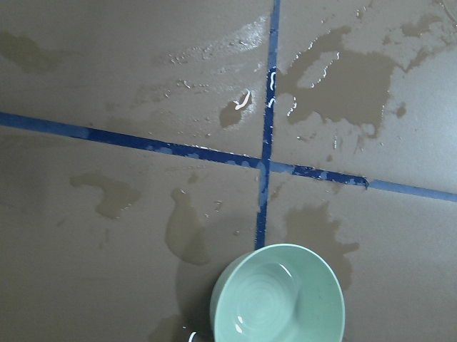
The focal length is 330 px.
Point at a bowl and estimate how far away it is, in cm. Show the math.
Position in the image: (278, 293)
Edges: (213, 292), (341, 292)
Span in pixels = 341 - 213 = 128 px
Actual span: about 11.2 cm
Depth = focal length * actual span / span in pixels = 330 * 11.2 / 128 = 28.9 cm
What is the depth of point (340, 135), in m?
0.36
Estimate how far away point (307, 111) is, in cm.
34.6
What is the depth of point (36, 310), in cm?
24.2
